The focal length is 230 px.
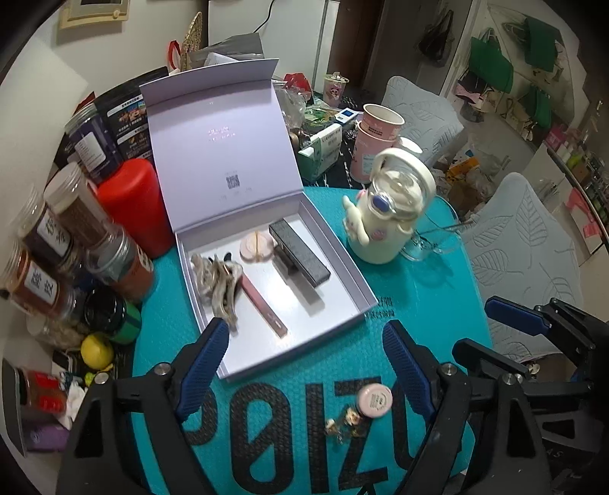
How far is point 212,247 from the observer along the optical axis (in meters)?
0.368

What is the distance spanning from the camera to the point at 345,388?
281 mm

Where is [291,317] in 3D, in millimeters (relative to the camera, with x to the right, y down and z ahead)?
(-17, 85, 326)

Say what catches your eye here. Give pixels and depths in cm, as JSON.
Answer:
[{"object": "dark grey case", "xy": [299, 253], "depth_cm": 31.6}, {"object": "red canister", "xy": [133, 206], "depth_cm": 25.3}, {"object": "pink bar clip", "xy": [263, 305], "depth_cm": 31.8}, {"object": "round pink compact", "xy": [257, 248], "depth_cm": 36.4}, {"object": "cream cartoon bottle", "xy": [388, 213], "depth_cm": 27.9}, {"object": "small round pink tin", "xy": [375, 400], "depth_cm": 25.6}]

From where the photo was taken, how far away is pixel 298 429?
245 mm

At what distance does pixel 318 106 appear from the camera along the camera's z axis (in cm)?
63.9

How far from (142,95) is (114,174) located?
127 mm

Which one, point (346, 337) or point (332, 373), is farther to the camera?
point (346, 337)

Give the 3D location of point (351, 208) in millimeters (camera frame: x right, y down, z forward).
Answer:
(71, -72, 334)

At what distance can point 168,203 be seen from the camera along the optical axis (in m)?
0.300

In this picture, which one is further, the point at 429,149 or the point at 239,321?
the point at 429,149

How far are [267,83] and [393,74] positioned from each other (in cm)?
294.3

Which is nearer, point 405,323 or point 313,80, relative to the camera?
point 405,323

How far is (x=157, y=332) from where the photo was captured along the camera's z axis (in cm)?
28.8

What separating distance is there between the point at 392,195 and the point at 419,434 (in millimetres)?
351

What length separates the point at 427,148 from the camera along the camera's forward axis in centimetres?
54.0

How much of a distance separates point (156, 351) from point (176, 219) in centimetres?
20.0

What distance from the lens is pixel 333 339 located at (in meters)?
0.317
